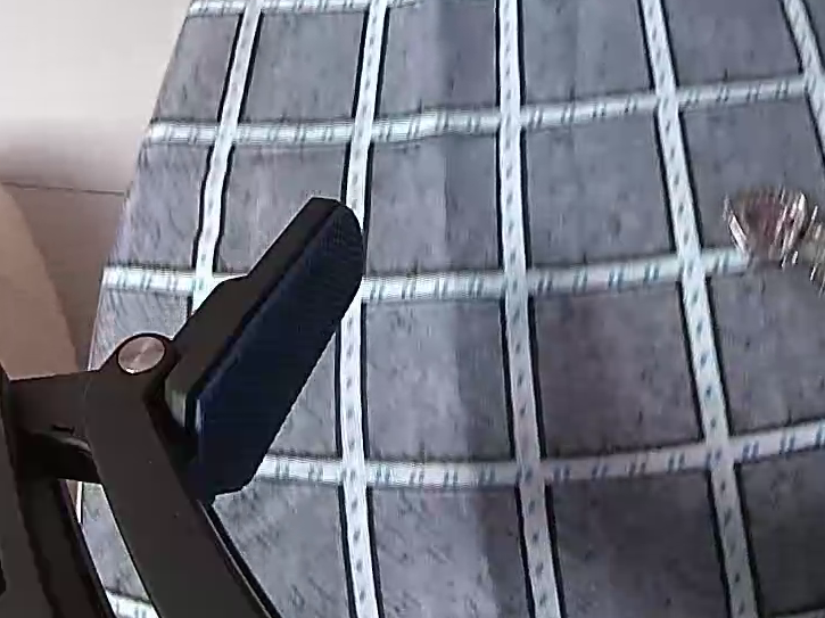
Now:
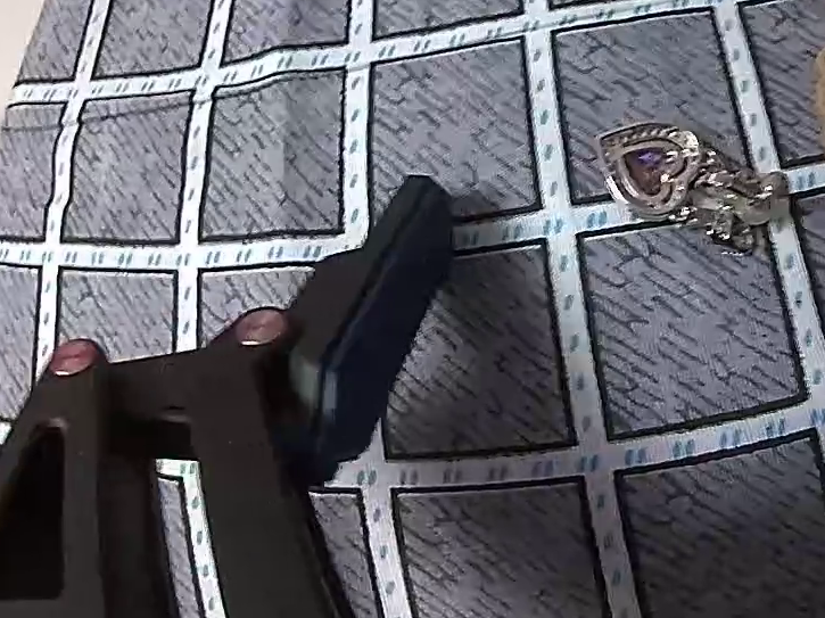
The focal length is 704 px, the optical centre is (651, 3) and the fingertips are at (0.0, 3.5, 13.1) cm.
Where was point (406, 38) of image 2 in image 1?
[553, 106]
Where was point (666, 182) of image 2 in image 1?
[779, 233]
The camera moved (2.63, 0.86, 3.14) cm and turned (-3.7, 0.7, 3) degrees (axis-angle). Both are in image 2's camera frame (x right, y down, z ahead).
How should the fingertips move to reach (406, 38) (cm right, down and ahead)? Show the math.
Match in image 1: (553, 106)
Lens distortion: small
With the camera's turn undone = (553, 106) rotated by (3.7, -0.7, -3) degrees = (549, 65)
Parallax in x = 549 - 406 = 143 px
Pixels from centre = 549 - 651 = -102 px
Depth = (focal length * move right - pixels from centre * move ahead) / parallax = (704 * 2.63 - (-102) * 3.14) / 143 = (1851.52 - (-320.28)) / 143 = 2171.8 / 143 = 15.2 cm
Right of the camera ≈ -5.5 cm
Down from the camera ≈ 0.8 cm
Offset = (right, down, depth) - fingertips = (-5.5, 0.8, 15.2) - (0.0, 3.5, 13.1) = (-5.5, -2.7, 2.1) cm
Would the fingertips close on that exact spot? no
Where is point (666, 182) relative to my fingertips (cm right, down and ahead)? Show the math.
Match in image 1: (779, 233)
Lens distortion: small
With the camera's turn undone = (779, 233) rotated by (3.7, -0.7, -3) degrees = (778, 177)
Parallax in x = 778 - 666 = 112 px
Pixels from centre = 778 - 651 = 127 px
Depth = (focal length * move right - pixels from centre * move ahead) / parallax = (704 * 2.63 - 127 * 3.14) / 112 = (1851.52 - 398.78) / 112 = 1452.74 / 112 = 13.0 cm
Right of the camera = (x - centre x) * depth / focal length = (666 - 651) * 13.0 / 704 = 0.3 cm
Down from the camera = (y - centre y) * depth / focal length = (182 - 3) * 13.0 / 704 = 3.3 cm
Offset = (right, down, depth) - fingertips = (0.3, 3.3, 13.0) - (0.0, 3.5, 13.1) = (0.3, -0.2, -0.1) cm
Would the fingertips close on that exact spot? yes
